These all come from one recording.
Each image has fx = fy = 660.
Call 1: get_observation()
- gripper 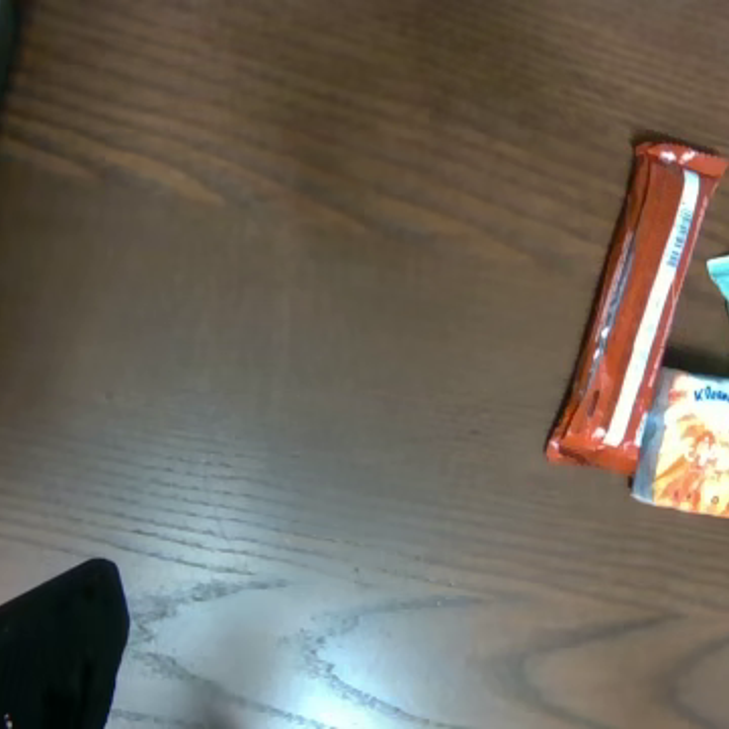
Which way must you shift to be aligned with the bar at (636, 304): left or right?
right
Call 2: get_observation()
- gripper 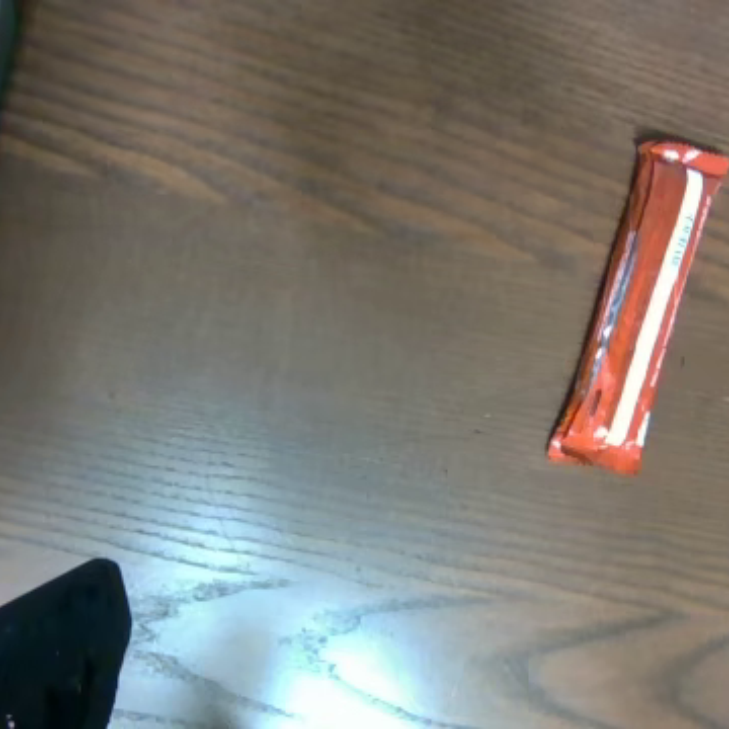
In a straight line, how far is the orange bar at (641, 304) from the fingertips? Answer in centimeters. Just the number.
28.0
